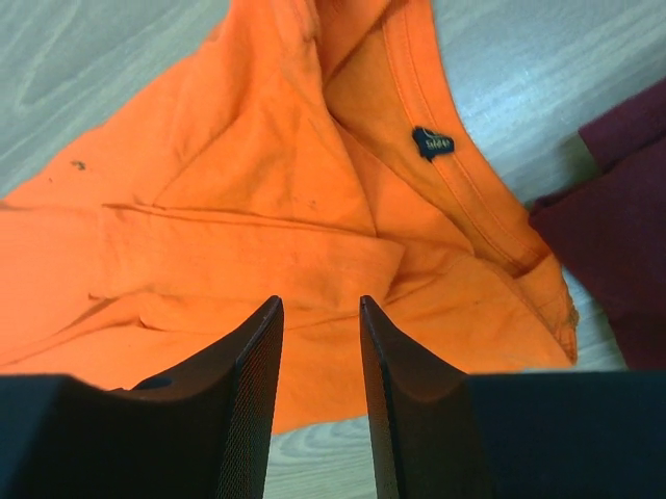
Identify the small dark size label and give its position relative to the camera as x, y, z in mm, using the axes x right, y down, z forward. Answer: (47, -51, 195)
